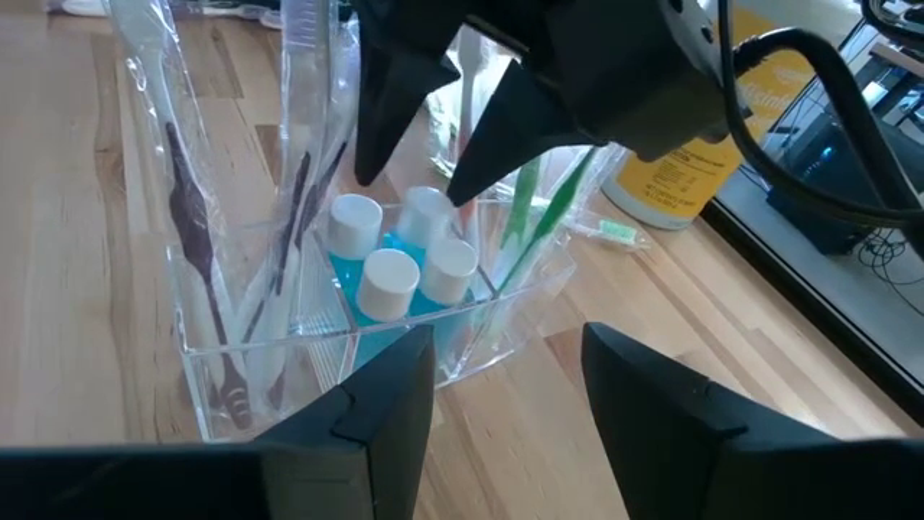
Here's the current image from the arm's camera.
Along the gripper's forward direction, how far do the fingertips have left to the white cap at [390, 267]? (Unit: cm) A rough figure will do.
Ignoring sideways offset, the white cap at [390, 267] is ahead of the fingertips along the tool axis by 8 cm.
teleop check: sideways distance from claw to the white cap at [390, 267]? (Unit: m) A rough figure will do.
The TCP must translate sideways to align with the white cap at [390, 267], by 0.04 m left.
